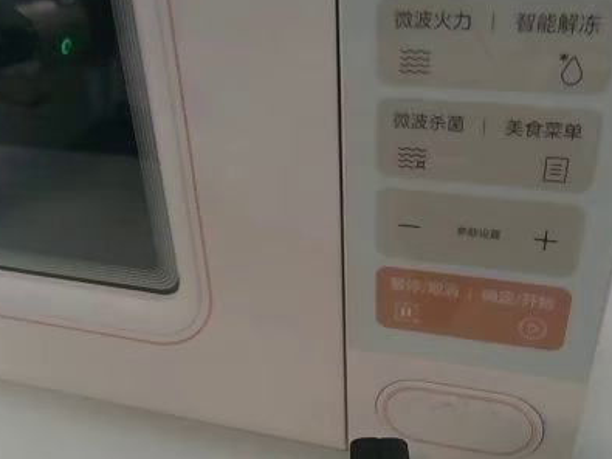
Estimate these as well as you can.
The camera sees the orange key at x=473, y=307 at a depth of 7.4 inches.
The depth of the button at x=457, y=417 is 8.3 inches.
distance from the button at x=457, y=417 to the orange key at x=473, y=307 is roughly 1.8 inches
